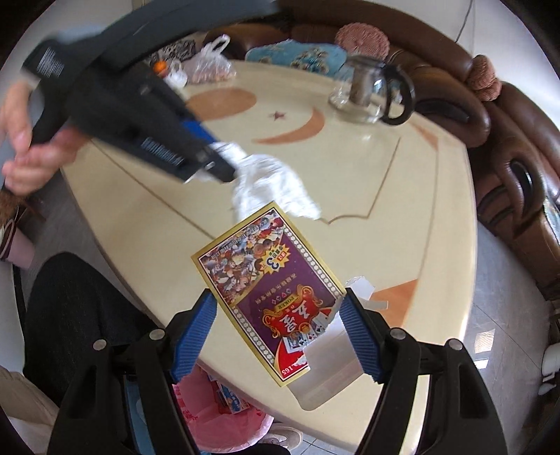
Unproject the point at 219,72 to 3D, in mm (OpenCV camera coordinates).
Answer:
(-183, -519, 518)

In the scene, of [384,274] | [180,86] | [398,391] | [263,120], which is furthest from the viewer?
[180,86]

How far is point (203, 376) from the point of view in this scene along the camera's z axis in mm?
484

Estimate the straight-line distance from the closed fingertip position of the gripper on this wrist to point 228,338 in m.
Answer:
0.11

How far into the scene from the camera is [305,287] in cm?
11.1

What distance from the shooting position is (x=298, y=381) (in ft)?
0.36

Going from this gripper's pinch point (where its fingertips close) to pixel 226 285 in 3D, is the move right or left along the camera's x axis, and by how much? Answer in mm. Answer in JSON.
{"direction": "left", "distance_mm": 28}

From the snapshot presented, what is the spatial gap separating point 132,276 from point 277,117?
394 mm

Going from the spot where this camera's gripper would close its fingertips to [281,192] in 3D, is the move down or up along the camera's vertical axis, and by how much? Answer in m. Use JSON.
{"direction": "up", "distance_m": 0.066}

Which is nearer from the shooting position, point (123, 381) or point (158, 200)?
point (123, 381)

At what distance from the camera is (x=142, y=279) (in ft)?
0.73

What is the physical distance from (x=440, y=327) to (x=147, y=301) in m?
0.36

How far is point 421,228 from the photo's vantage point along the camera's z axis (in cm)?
27.0

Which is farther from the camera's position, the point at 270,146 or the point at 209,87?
the point at 209,87

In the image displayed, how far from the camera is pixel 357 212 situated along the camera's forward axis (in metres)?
0.28

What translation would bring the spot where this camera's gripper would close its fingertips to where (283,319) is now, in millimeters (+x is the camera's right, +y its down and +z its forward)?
(2, 7, -24)

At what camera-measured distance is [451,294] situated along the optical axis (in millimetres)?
217

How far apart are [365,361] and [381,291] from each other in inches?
6.86

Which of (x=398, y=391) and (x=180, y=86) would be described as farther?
(x=180, y=86)

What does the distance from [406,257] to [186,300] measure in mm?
276

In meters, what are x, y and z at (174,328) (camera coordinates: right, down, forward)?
(-0.042, 0.038, 0.076)

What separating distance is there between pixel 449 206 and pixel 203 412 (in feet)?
2.26

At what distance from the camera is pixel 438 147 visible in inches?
15.70

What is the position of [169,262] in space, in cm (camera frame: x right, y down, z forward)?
(-13.0, 3.2, 23.6)

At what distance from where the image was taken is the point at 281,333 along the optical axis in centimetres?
10.4

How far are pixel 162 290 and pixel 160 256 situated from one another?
4.4cm

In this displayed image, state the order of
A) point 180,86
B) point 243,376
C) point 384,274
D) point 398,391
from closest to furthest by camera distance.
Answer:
1. point 398,391
2. point 243,376
3. point 384,274
4. point 180,86
